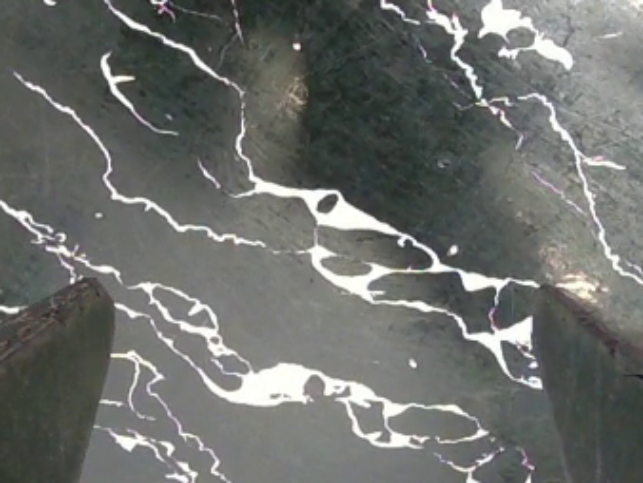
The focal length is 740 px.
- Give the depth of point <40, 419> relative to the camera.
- 4.5 inches
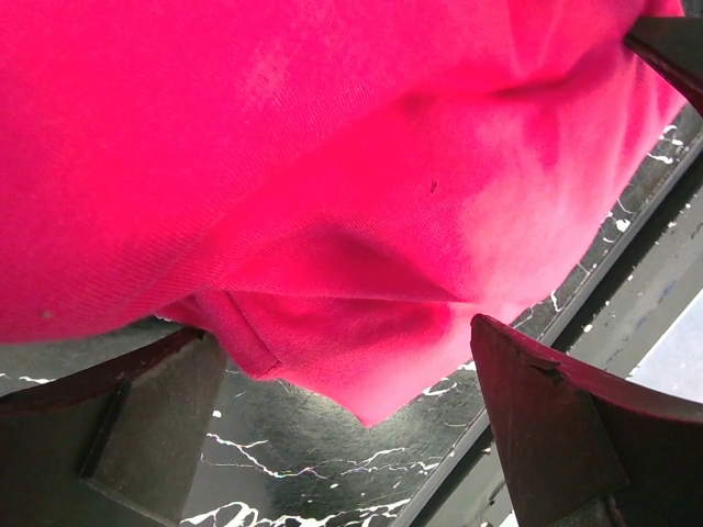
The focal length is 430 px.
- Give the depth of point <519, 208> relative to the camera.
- 5.5 inches
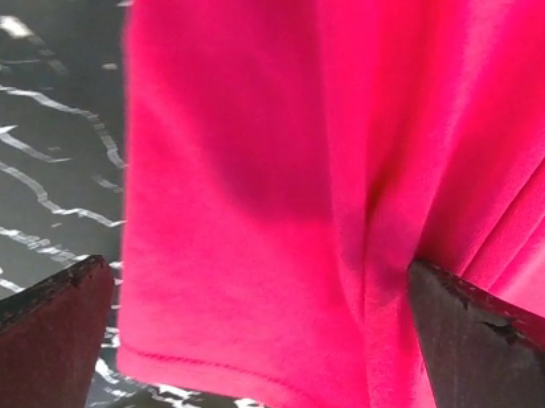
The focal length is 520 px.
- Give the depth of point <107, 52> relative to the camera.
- 5.1 inches
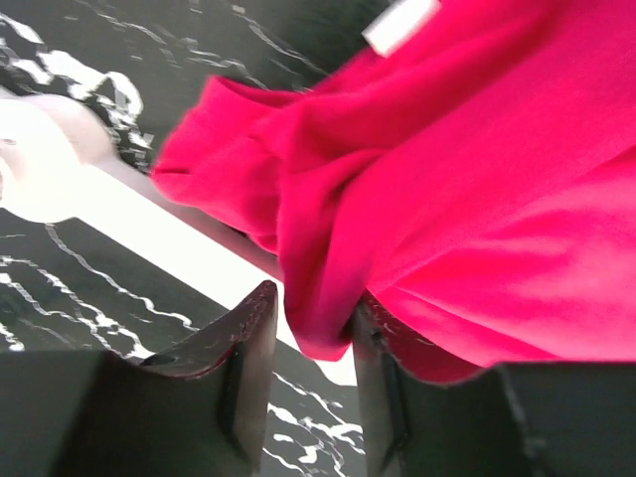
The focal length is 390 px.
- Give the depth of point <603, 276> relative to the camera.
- 6.2 inches
